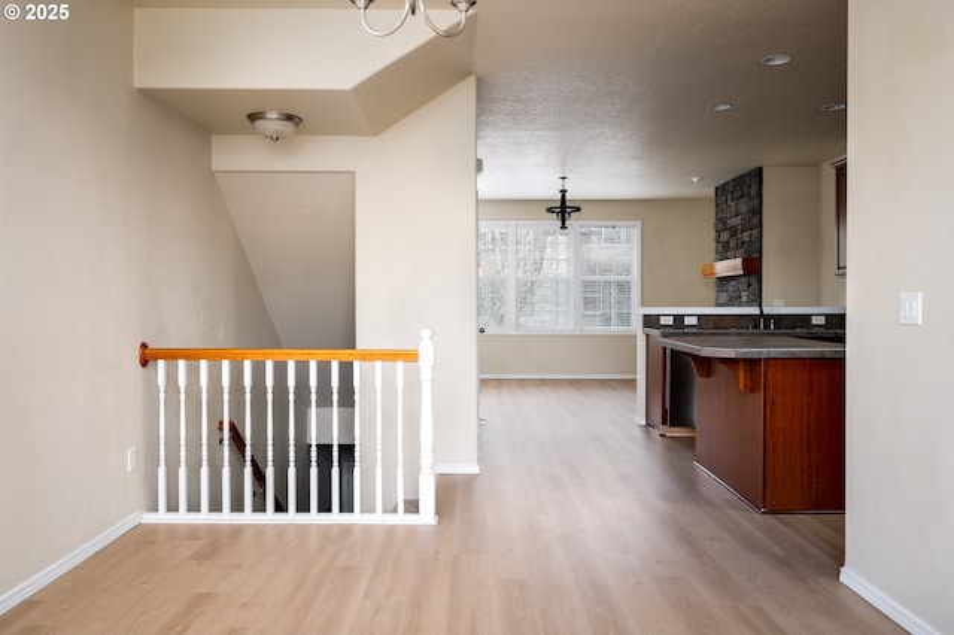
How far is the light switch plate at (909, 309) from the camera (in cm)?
241.4
